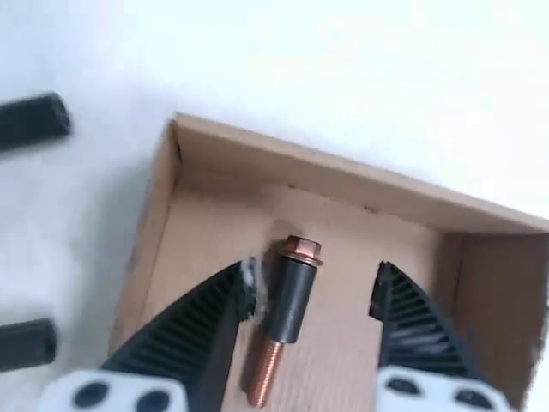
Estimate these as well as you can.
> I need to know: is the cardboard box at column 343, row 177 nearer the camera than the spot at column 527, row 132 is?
Yes
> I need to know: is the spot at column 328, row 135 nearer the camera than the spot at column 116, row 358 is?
No
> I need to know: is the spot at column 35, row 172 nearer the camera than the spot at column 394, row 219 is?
Yes
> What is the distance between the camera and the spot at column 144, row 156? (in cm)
Approx. 17.9 centimeters
